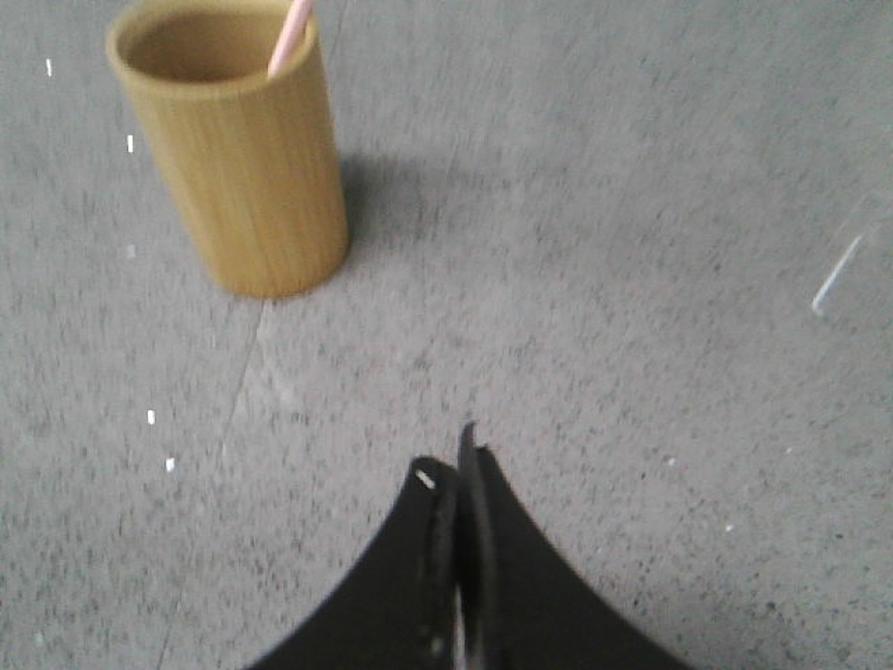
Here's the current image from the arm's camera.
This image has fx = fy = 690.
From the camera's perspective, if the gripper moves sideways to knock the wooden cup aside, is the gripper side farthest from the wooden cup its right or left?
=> right
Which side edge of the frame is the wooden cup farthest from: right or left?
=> right
